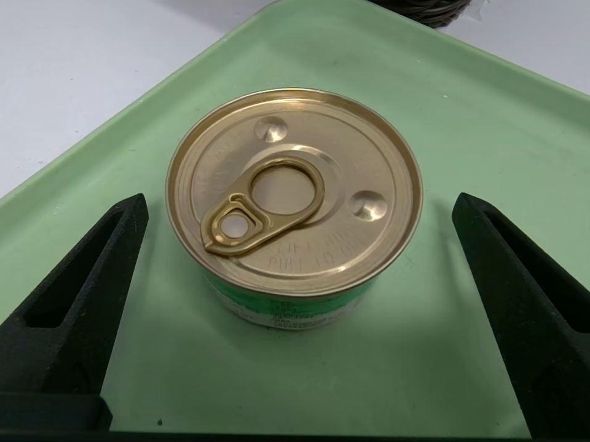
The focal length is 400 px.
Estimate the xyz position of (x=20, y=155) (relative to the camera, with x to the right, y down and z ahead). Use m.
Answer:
(-0.112, -0.027, 0.154)

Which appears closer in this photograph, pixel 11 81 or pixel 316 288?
pixel 316 288

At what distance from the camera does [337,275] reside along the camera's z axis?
3.69 inches

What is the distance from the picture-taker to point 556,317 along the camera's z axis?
75mm

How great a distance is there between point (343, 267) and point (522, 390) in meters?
0.04

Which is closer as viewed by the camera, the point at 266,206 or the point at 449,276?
the point at 266,206

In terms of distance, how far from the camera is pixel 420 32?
0.18 m

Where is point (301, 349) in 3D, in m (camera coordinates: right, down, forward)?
(0.002, 0.038, 0.118)

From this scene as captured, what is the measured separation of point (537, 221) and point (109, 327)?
0.14 metres

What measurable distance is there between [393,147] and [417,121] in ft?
0.20

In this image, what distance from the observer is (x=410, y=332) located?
0.401 ft

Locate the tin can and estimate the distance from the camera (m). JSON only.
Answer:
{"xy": [294, 199], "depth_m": 0.104}

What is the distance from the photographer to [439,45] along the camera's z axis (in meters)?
0.18

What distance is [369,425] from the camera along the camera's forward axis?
0.11 metres

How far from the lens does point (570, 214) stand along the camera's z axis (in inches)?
5.71

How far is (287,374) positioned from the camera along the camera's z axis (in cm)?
11.5

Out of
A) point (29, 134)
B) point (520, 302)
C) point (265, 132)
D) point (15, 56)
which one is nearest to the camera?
point (520, 302)
